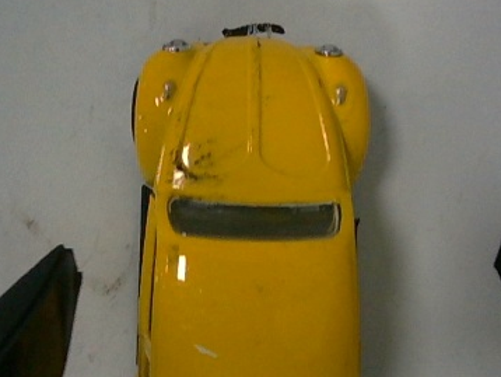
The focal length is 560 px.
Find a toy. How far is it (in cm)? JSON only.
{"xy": [251, 125], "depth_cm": 10.3}
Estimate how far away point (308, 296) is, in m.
0.095
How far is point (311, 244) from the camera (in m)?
0.097
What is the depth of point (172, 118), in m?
0.105
